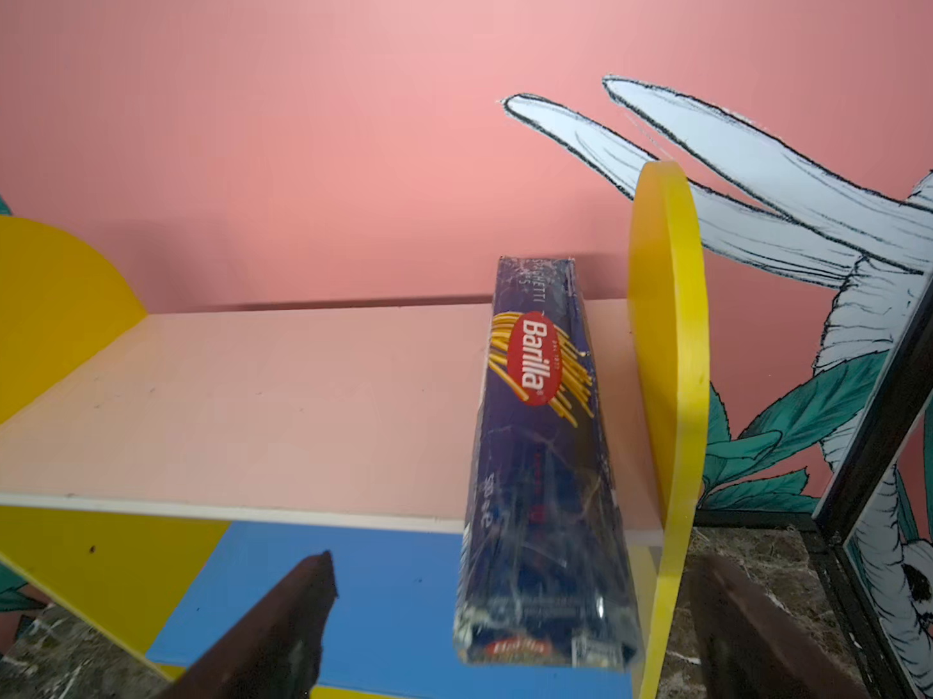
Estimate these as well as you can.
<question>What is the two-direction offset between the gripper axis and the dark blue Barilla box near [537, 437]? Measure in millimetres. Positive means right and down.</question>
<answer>13, 49</answer>
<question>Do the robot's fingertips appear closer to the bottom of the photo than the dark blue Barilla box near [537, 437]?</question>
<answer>yes</answer>
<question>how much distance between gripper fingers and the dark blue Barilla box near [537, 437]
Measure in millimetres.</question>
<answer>113</answer>
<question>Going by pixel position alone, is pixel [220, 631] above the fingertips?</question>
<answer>no</answer>
